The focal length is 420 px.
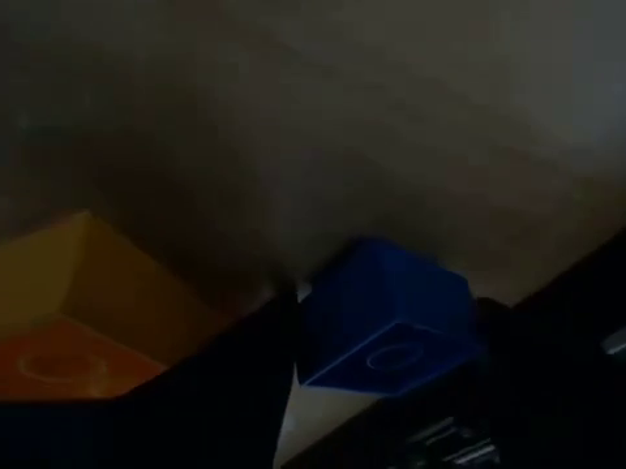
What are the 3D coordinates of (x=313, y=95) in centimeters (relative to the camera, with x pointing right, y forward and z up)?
(0.0, 6.1, 2.0)

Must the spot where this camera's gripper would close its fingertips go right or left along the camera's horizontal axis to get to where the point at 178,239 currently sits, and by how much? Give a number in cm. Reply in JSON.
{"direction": "left", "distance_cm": 4.4}

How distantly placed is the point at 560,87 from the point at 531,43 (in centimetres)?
1.1

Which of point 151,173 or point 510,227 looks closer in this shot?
point 151,173

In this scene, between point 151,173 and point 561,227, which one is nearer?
point 151,173

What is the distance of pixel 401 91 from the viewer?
0.203 ft

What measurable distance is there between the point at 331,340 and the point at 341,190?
33mm

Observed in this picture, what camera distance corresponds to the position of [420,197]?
0.080m

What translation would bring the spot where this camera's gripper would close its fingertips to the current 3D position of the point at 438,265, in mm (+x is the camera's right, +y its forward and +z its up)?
(10, -9, 12)

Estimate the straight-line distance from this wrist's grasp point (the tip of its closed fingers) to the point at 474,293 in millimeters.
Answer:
25

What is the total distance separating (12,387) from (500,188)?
9.4cm

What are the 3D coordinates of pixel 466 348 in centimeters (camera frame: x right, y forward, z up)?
(3.4, 9.0, -2.5)

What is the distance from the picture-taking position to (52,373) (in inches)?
2.88

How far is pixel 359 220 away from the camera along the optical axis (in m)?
0.083

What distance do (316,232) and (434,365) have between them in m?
0.043

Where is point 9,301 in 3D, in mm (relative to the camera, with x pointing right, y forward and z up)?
(-45, 67, -10)

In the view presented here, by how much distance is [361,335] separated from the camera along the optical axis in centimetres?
8.3

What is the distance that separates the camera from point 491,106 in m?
0.065

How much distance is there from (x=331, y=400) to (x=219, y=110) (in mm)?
134

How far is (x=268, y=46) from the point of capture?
0.055m

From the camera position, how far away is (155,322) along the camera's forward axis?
0.076 meters

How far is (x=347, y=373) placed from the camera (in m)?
0.095

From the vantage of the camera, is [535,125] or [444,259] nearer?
[535,125]

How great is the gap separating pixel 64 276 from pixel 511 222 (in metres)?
0.084
